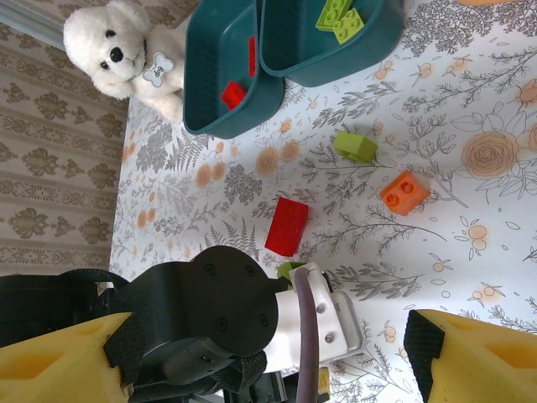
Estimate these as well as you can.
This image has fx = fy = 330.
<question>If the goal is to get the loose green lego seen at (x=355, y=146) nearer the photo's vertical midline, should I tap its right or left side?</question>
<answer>right</answer>
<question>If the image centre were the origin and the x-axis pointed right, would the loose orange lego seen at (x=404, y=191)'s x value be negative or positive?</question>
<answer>positive</answer>
